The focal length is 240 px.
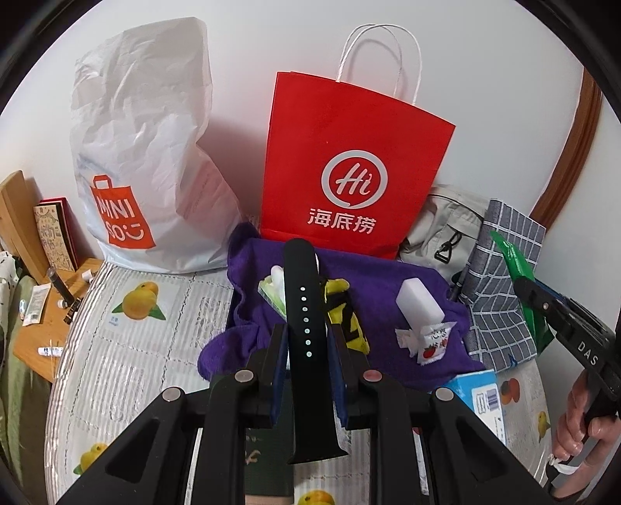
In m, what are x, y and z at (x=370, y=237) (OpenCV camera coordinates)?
(0.096, -0.050, 0.351)

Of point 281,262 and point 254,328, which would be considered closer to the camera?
point 254,328

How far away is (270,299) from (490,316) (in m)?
0.434

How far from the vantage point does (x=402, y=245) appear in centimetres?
40.8

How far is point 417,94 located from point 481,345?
1.404 feet

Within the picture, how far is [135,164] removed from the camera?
16.4 centimetres

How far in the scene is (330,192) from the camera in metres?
0.296

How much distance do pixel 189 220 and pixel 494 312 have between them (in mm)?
566

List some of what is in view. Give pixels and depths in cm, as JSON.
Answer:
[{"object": "fruit-print mat", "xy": [127, 350], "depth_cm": 22.8}, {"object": "white block", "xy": [421, 301], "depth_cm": 31.1}, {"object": "small yellow pouch", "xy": [346, 311], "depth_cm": 28.4}, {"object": "purple cloth", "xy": [388, 288], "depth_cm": 37.8}, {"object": "red bag", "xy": [357, 163], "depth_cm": 26.5}, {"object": "black watch strap", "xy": [304, 311], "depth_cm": 12.8}]

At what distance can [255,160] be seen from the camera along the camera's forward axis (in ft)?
1.214

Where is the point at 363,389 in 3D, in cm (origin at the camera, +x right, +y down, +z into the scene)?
(2.0, 4.2, 7.5)

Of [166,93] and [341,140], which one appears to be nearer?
[166,93]

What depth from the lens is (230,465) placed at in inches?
1.64

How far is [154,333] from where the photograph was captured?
0.831 ft

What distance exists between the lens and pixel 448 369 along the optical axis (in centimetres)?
28.1

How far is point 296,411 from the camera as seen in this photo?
103 millimetres

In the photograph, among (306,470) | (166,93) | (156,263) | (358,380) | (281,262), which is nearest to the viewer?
(358,380)

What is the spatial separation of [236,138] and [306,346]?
1.169 feet
